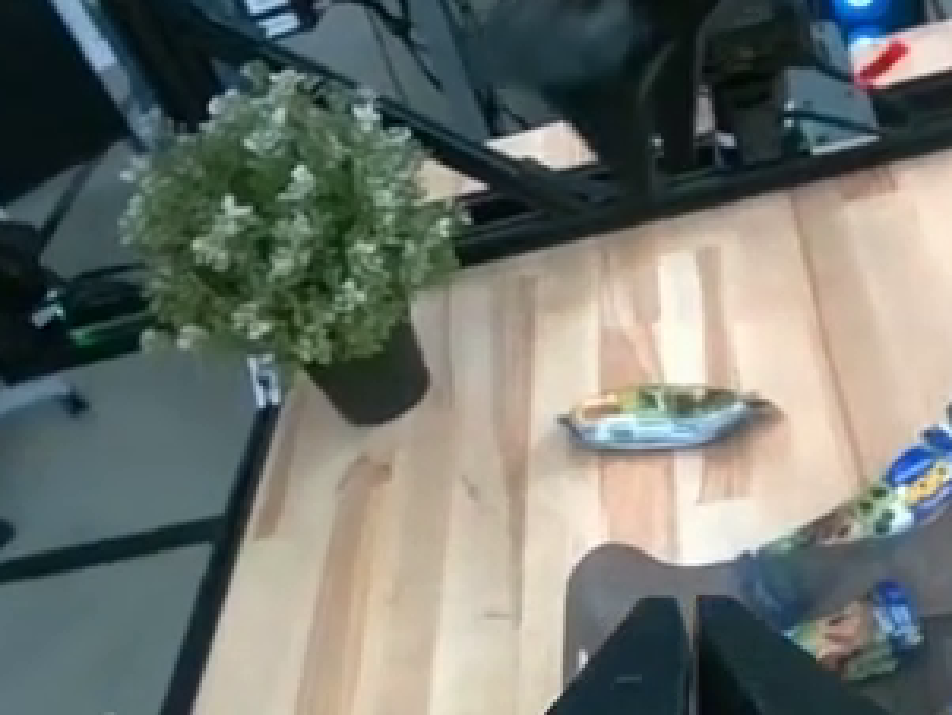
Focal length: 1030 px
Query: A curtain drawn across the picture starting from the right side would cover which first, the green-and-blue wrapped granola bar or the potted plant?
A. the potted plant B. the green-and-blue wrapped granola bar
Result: B. the green-and-blue wrapped granola bar
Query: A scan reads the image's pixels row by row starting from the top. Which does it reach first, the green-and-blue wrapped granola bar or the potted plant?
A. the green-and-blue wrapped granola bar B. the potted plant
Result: B. the potted plant
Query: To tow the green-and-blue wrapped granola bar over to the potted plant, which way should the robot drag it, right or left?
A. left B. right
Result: A. left
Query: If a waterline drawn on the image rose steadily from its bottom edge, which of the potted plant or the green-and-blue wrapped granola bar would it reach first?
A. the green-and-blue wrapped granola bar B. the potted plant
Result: A. the green-and-blue wrapped granola bar
